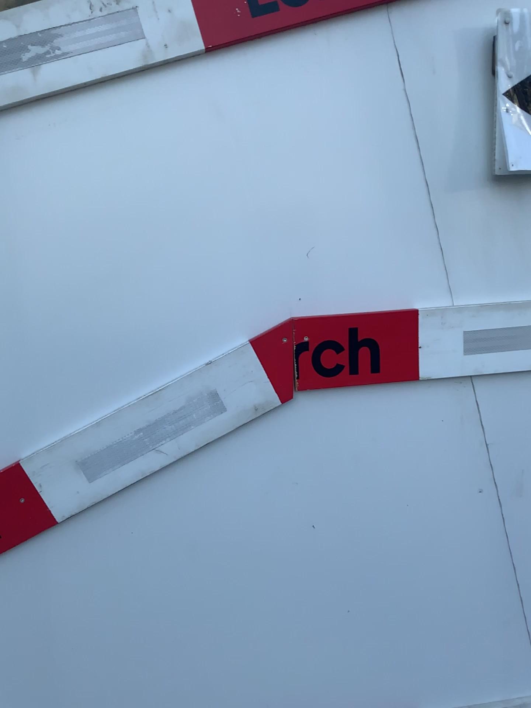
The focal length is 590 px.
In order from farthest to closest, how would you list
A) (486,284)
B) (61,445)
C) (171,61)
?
(486,284) > (61,445) > (171,61)

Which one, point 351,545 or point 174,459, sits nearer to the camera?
point 174,459

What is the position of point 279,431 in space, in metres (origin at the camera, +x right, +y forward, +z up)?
(0.03, 1.20, -0.17)

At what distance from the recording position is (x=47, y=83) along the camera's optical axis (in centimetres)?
103

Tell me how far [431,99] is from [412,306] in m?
0.40

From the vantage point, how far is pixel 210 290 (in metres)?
1.14

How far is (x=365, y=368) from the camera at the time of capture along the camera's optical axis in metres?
1.18

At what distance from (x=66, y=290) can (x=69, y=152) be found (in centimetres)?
25

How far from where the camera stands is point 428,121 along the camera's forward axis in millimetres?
1145

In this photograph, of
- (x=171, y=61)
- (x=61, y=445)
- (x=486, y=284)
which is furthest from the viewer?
(x=486, y=284)

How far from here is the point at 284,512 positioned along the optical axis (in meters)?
1.23

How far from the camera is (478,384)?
4.08 feet

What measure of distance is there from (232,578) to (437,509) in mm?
466

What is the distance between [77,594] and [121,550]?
136 mm

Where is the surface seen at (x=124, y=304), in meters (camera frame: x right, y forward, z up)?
(-0.27, 1.13, 0.08)

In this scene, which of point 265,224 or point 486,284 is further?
point 486,284

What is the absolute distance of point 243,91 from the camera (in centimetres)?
109

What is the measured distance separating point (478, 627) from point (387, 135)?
3.61ft

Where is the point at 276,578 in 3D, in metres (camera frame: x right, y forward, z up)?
(0.03, 1.26, -0.50)

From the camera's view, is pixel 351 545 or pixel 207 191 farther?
pixel 351 545

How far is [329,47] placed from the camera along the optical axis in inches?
43.2

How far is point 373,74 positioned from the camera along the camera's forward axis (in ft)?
3.66

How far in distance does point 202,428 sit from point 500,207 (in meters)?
0.75
